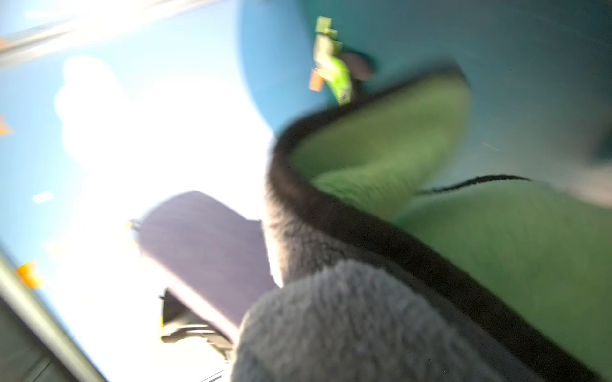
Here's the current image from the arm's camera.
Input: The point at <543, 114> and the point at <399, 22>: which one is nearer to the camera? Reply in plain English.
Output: The point at <543, 114>.
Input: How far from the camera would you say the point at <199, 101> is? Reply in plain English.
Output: I'd say 58.4 cm.
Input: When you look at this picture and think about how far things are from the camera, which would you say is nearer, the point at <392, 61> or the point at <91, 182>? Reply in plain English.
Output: I'd say the point at <392, 61>.
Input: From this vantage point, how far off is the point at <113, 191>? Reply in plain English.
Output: It's about 61.4 cm away.
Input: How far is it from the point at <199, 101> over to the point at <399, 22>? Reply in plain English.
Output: I get 52.1 cm.
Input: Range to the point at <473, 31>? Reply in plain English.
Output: Approximately 17.7 cm.
